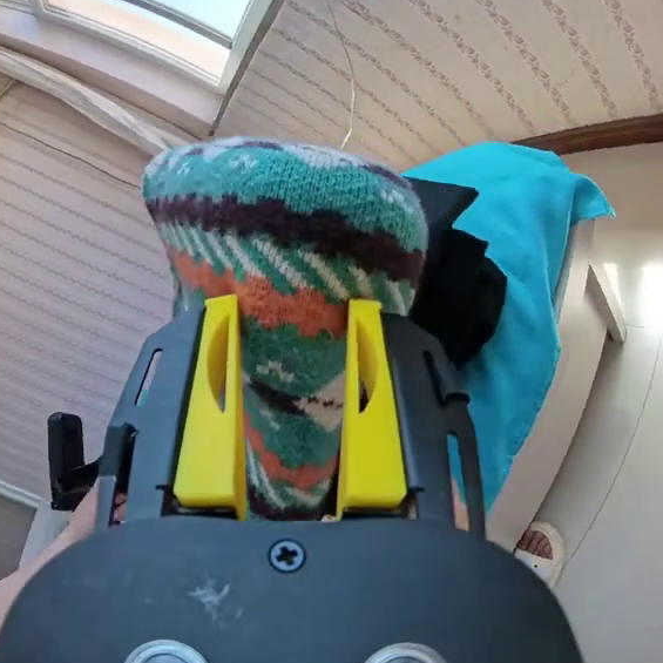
How far from the camera would you say the spot at pixel column 187, row 569 is?
Answer:
I'd estimate 4 centimetres.
how far apart the spot at pixel column 181, row 474 and the spot at pixel column 401, row 536
Answer:
It comes to 5 centimetres.
what depth is the spot at pixel column 285, row 586 at
Answer:
4 centimetres, roughly.
distance from the spot at pixel column 187, row 569 to the spot at pixel column 437, row 534?
Answer:
About 4 centimetres apart.
For this image, determine the depth of the spot at pixel column 181, row 474.
Answer:
Somewhere near 6 centimetres.
I'd like the distance from the camera to the spot at pixel column 401, row 536.
Answer:
The camera is 5 centimetres from the spot at pixel column 401, row 536.
